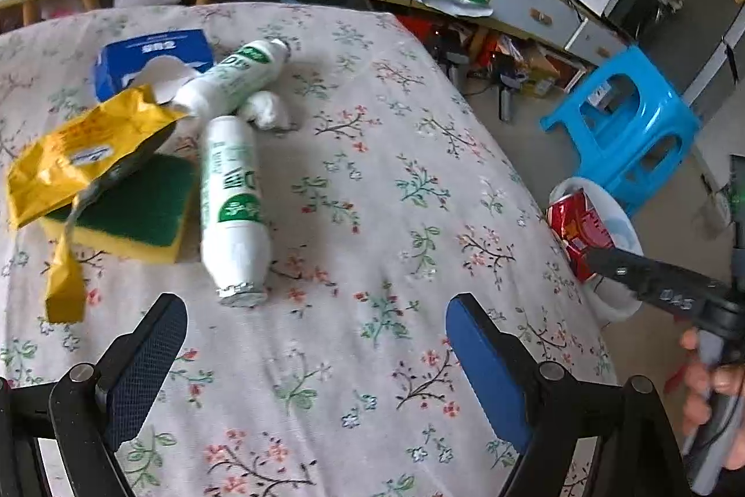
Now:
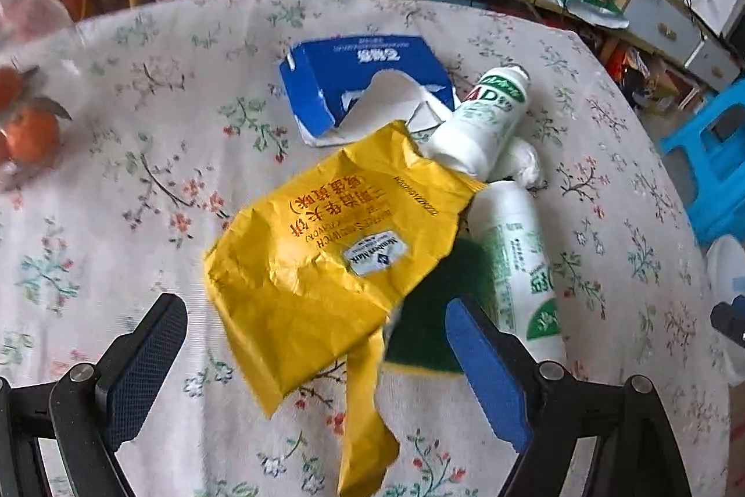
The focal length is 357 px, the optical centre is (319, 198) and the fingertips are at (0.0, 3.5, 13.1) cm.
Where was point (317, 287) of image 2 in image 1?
[57, 177]
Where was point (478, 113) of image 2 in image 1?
[211, 73]
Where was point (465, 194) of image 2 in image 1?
[167, 120]
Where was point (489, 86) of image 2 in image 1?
[235, 54]
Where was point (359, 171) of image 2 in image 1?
[103, 116]
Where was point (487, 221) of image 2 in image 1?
[204, 144]
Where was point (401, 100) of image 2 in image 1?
[172, 77]
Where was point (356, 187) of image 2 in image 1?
[96, 123]
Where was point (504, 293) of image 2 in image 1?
[205, 192]
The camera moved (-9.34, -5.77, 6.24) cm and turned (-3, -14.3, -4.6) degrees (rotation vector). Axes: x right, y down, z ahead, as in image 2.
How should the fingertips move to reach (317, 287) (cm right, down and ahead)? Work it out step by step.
In image 1: (57, 177)
Lens distortion: too large to triangulate
Depth ~ 11.6 cm
Right of the camera = (x - centre x) * depth / focal length = (317 - 319) * 11.6 / 357 = -0.1 cm
Down from the camera = (y - centre y) * depth / focal length = (287 - 198) * 11.6 / 357 = 2.9 cm
From the fingertips = (right, down, depth) - fingertips = (-0.1, 2.9, 11.6) - (0.0, 3.5, 13.1) = (-0.1, -0.6, -1.5) cm
Between the fingers? yes
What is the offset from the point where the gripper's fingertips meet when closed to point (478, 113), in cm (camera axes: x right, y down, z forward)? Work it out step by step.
In image 1: (211, 73)
Lens distortion: too large to triangulate
Depth ~ 17.4 cm
Right of the camera ~ 8.5 cm
Down from the camera ~ -4.6 cm
From the fingertips = (right, down, depth) - fingertips = (8.5, -4.6, 17.4) - (0.0, 3.5, 13.1) = (8.5, -8.1, 4.3) cm
Between the fingers? no
